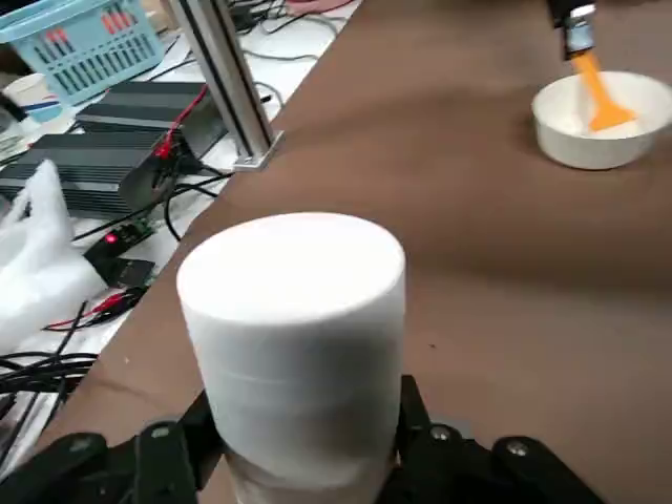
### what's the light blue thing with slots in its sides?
a plastic basket

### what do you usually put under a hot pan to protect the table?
a trivet

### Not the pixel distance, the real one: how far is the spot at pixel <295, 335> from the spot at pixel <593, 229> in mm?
362

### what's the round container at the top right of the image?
It's a white bowl.

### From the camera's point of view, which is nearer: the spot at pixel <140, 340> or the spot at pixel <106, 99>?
spot at pixel <140, 340>

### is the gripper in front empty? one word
No

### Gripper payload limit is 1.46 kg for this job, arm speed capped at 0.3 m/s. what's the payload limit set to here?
The gripper payload limit is 1.46 kg.

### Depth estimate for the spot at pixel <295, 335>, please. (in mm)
80

